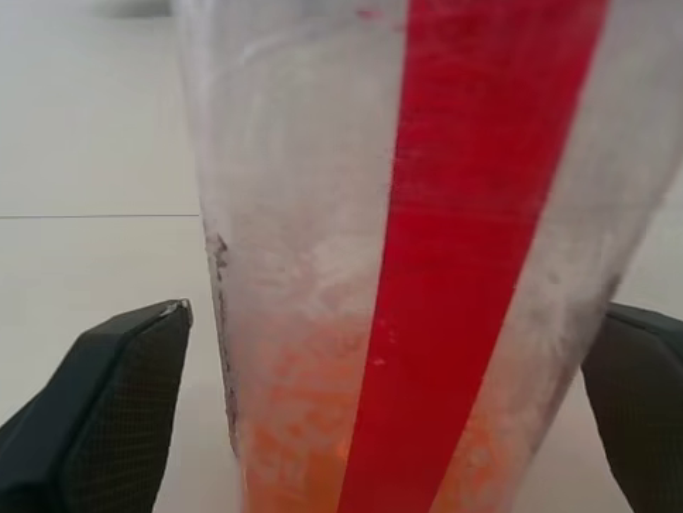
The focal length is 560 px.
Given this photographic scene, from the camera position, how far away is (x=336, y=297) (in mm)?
63

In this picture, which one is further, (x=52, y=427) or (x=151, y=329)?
(x=151, y=329)

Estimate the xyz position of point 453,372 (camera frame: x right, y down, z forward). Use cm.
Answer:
(1.3, 1.4, 6.5)

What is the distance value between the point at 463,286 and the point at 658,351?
0.107 ft

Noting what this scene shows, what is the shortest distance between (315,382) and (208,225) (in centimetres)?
2.3

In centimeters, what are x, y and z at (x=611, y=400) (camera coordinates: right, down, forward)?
(4.1, 2.2, 8.4)

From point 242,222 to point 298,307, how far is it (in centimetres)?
1.2

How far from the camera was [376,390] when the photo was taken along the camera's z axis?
2.67 inches

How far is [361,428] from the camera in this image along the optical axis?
71 mm

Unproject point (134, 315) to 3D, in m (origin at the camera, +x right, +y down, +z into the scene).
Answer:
(-0.032, 0.009, 0.086)

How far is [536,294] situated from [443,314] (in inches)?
0.41

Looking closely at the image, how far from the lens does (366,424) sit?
71 millimetres

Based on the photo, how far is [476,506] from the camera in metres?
0.079

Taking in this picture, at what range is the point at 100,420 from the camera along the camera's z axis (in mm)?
62

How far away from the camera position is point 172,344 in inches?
3.47

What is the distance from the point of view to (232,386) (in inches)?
2.97

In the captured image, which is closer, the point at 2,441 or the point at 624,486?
the point at 2,441

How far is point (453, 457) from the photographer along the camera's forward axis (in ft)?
0.238

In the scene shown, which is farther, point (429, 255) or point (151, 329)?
point (151, 329)

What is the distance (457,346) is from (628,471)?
0.038m
